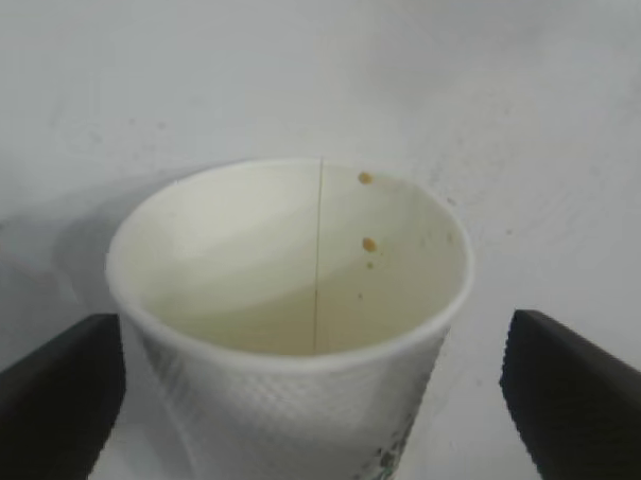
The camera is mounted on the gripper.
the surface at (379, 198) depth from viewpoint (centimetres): 16.2
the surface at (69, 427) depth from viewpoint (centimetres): 10.0
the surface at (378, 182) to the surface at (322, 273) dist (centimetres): 3.8
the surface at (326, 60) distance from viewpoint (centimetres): 16.4
